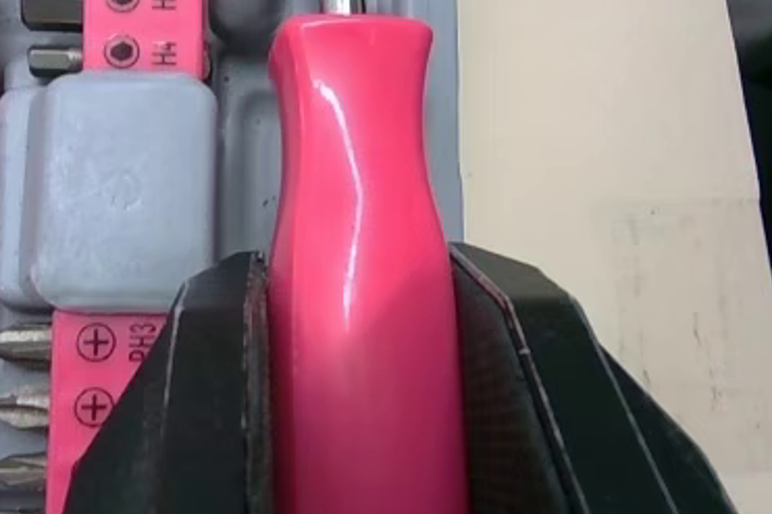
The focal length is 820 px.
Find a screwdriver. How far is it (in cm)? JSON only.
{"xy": [350, 121], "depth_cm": 9.1}
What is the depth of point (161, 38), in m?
0.102
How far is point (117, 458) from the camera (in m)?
0.063
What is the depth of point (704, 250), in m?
0.129
